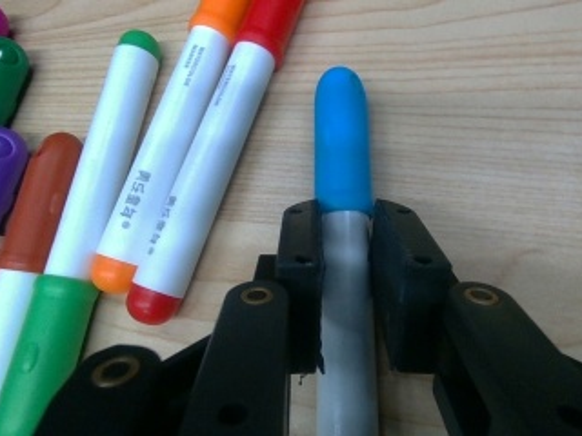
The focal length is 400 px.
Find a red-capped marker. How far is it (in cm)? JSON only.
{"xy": [213, 155], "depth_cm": 11.8}
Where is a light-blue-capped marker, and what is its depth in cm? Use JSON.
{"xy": [342, 146], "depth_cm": 9.7}
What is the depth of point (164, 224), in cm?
11.4
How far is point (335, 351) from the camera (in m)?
0.09
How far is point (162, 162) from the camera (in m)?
0.12
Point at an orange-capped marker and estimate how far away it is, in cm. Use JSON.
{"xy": [159, 155], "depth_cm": 12.1}
